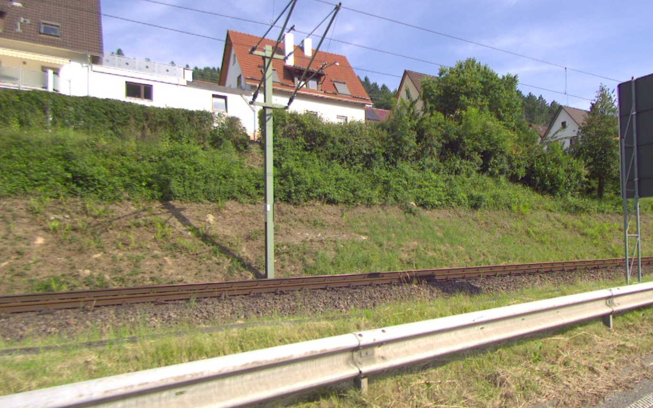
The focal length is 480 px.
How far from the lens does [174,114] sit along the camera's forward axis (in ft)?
73.9

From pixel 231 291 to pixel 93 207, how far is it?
950 centimetres

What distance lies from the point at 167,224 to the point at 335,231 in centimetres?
650

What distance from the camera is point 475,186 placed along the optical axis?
2750cm

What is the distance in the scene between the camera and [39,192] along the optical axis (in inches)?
694

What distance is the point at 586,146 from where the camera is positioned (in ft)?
106

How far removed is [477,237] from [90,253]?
1643cm

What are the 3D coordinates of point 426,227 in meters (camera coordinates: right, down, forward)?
(4.73, 1.06, 21.98)

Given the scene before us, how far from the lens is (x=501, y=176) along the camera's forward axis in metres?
28.7

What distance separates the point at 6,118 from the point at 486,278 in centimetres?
1943

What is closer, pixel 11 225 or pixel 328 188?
pixel 11 225

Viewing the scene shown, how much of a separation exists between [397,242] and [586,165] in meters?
18.8

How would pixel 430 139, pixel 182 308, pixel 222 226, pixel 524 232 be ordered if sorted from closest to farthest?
pixel 182 308 → pixel 222 226 → pixel 524 232 → pixel 430 139

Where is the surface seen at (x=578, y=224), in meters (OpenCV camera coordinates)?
(15.47, 1.18, 27.83)

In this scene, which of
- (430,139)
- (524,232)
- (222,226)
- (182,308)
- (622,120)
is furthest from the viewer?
(430,139)

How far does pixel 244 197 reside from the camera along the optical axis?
20.5 metres

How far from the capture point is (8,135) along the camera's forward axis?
19.4 metres

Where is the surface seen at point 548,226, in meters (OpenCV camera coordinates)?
(12.67, 1.19, 25.97)

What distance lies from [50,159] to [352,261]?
38.5ft

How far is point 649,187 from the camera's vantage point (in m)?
10.2

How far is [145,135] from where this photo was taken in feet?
68.3

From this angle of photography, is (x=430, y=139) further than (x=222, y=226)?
Yes

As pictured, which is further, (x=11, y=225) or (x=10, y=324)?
(x=11, y=225)
